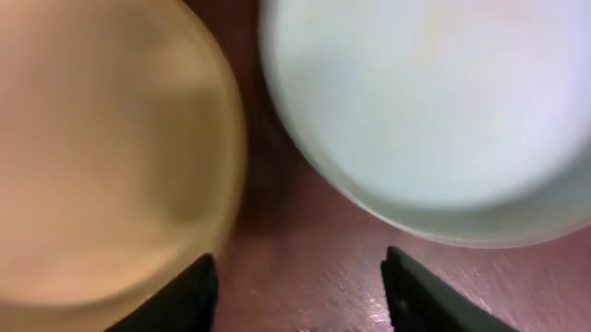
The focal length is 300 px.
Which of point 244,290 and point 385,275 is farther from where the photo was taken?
point 244,290

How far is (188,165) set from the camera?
15.2cm

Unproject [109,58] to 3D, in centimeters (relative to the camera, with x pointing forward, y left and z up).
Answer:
(15.3, 9.4, 5.5)

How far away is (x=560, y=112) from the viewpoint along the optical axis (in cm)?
15.2

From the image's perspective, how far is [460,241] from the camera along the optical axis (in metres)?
0.148

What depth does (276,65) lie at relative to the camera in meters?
0.153

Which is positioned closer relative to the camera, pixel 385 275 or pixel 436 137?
pixel 385 275

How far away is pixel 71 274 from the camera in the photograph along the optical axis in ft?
0.494

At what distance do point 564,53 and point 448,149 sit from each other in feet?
0.256

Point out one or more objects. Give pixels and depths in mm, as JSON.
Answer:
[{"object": "mint-white plate", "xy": [434, 101], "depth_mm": 152}]

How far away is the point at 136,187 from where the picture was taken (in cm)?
15.2

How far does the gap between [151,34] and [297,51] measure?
75mm

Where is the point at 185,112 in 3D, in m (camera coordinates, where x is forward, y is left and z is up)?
(0.152, 0.055, 0.027)

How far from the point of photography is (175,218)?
15.2 cm

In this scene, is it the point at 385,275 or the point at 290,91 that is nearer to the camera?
the point at 385,275

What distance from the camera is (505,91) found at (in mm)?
152

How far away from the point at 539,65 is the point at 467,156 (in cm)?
6.0

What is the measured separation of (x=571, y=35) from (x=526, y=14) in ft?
0.081
